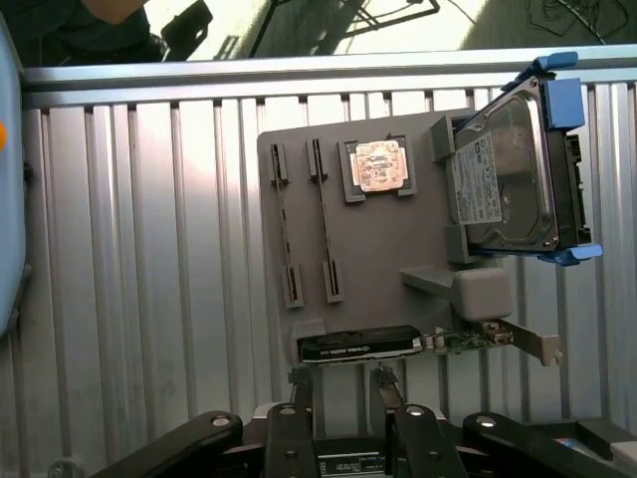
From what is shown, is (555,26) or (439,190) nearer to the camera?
(439,190)

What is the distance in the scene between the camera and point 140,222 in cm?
36.4

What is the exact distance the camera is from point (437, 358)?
37.3 cm

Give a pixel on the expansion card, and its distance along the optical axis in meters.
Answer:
[358, 346], 0.288 meters

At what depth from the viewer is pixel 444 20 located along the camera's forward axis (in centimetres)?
122.6

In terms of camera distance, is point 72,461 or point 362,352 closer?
point 362,352

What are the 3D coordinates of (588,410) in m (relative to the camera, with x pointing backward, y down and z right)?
(-0.376, 0.162, 0.264)

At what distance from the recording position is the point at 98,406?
1.184 ft

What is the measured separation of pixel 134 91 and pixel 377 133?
0.754ft

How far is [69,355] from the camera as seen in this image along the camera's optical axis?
0.36 m

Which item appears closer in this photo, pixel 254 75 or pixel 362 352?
pixel 362 352

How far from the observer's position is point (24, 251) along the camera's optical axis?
1.083 ft

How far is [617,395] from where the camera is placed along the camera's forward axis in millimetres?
378

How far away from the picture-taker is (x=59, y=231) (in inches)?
14.20

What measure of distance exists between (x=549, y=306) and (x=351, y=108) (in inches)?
10.60

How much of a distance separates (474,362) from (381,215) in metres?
0.17

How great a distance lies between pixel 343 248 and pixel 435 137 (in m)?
0.13

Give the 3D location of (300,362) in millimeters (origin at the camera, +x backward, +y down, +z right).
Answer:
(-323, 98, -14)
